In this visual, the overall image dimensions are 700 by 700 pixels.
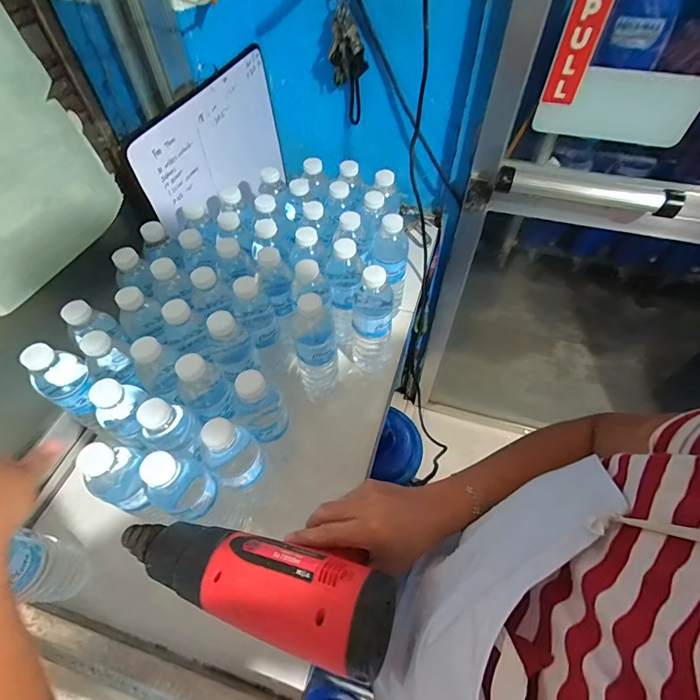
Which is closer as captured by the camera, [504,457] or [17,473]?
[17,473]

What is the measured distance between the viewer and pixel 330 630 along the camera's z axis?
279 mm

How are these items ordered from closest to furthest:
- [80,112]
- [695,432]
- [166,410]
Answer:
[695,432]
[166,410]
[80,112]

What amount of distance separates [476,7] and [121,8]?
1.711ft

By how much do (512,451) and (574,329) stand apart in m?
1.698

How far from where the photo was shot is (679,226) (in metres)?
0.718

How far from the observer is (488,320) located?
1.842 m

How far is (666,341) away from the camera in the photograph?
5.703ft

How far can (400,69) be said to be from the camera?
27.85 inches

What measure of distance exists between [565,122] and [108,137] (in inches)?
34.10

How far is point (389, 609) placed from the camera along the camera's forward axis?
30.0 centimetres

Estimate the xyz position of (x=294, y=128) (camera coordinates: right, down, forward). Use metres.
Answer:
(-0.125, -0.496, 0.874)

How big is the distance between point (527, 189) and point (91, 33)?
767 millimetres

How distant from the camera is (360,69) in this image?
71.4 centimetres

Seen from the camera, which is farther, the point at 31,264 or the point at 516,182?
the point at 516,182

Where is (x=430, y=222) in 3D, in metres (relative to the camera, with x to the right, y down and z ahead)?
(0.184, -0.292, 0.895)

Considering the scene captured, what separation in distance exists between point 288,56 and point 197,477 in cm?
76.9

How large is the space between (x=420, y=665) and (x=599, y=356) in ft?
6.057

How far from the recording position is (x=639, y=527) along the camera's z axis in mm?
237

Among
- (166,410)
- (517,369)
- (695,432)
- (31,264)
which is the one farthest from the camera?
(517,369)

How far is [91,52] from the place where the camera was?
65.1 cm

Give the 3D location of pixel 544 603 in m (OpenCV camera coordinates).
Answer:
(0.117, 0.152, 0.234)

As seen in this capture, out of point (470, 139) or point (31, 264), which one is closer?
point (31, 264)
